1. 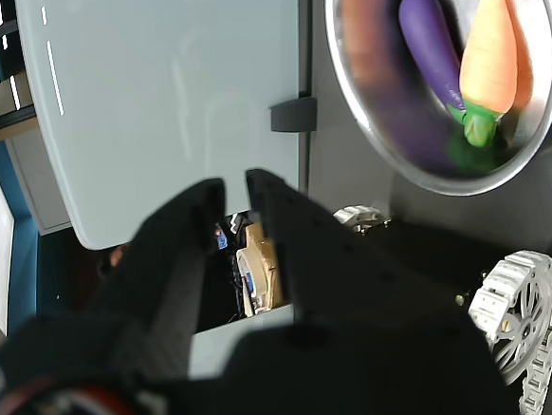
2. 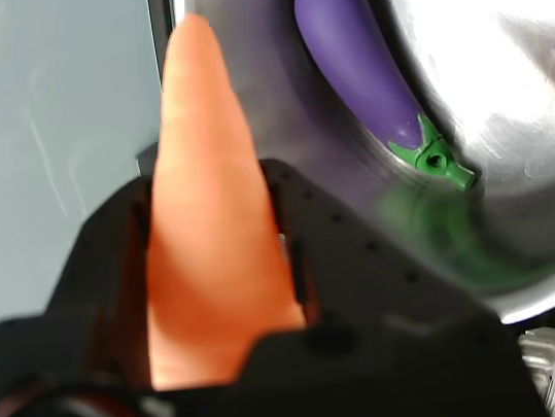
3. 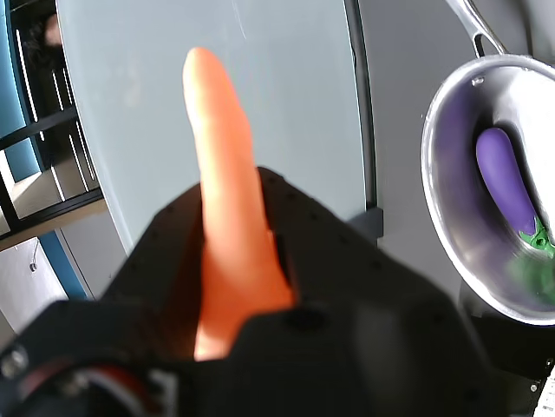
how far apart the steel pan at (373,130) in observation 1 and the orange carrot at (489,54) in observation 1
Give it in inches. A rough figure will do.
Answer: 5 inches
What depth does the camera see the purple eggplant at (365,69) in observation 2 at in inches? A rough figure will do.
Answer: 9 inches
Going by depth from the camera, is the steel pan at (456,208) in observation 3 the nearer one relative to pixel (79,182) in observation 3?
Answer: Yes
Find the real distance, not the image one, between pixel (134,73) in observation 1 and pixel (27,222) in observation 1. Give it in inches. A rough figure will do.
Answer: 145 inches
